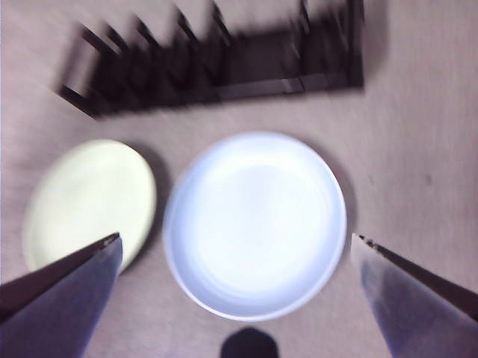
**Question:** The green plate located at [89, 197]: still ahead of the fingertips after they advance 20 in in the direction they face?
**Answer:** No

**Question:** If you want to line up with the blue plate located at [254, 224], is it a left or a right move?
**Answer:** To grasp the blue plate located at [254, 224], the jaws have to slide right.

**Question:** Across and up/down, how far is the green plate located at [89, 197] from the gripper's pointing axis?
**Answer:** The sideways and vertical offset from the gripper's axis to the green plate located at [89, 197] is 8.6 in to the left and 4.9 in down.

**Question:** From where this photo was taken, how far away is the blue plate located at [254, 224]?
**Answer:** The range from the camera to the blue plate located at [254, 224] is 14.9 in.

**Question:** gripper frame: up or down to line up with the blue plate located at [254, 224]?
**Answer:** In the end effector's frame, pointing straight at the blue plate located at [254, 224] requires the gripper to move down.

